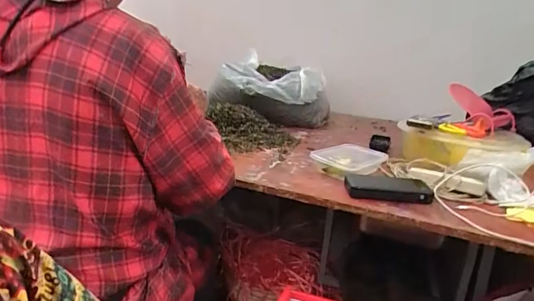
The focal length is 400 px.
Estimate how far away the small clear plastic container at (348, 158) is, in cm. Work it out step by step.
Edge pixels: (309, 155), (387, 159)
True span: about 17.2 cm
Span in the image = sqrt((387 - 309)^2 + (159 - 155)^2) = 78 px
Depth = focal length * true span / span in the image = 400 * 17.2 / 78 = 88.2 cm
